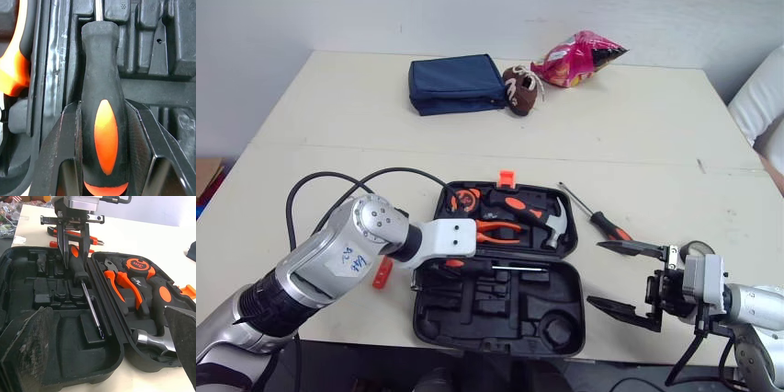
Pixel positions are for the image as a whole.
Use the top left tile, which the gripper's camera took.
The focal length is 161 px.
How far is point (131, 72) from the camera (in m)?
0.11
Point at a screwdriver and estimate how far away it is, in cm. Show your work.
Location: (101, 61)
Edge pixels: (81, 109), (125, 108)
Size in the image = sqrt((125 - 81)^2 + (109 - 108)^2) = 44 px
Real size ≈ 2.3 cm
Depth = focal length * real size / size in the image = 161 * 2.3 / 44 = 8.4 cm
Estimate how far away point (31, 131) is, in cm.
9.3
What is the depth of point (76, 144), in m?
0.06
